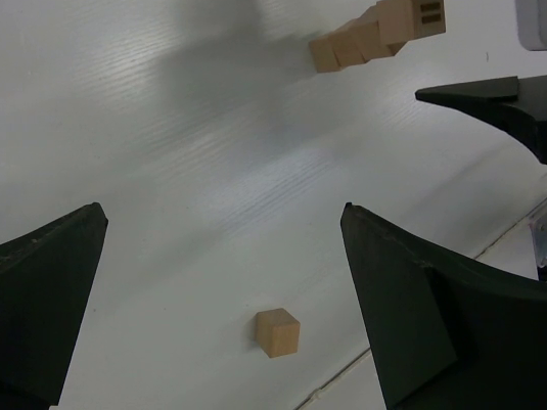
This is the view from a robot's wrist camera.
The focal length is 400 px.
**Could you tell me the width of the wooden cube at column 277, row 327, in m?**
About 0.040 m.

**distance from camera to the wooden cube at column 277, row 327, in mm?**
353 mm or so.

